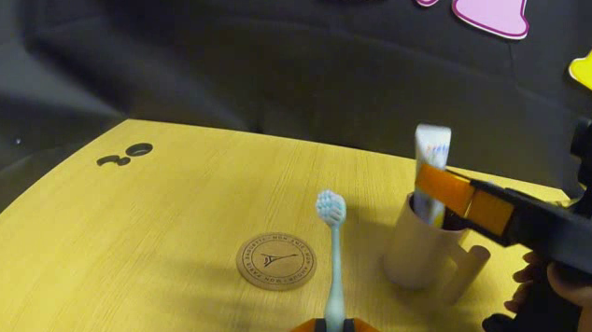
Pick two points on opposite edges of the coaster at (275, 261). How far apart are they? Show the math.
Physical size ≈ 9.2 cm
Opposite edges: (235, 261), (317, 261)
Size in the image = 317 − 235 = 82 px
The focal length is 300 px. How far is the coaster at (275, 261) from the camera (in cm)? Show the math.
Depth = focal length × physical size ÷ size in the image = 300 × 9.2 ÷ 82 = 33.7 cm
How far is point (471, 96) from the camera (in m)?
0.486
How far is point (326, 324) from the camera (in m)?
0.131
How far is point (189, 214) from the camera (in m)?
0.357
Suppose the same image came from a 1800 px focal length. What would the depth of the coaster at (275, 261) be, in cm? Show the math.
Depth = focal length × physical size ÷ size in the image = 1800 × 9.2 ÷ 82 = 202.0 cm
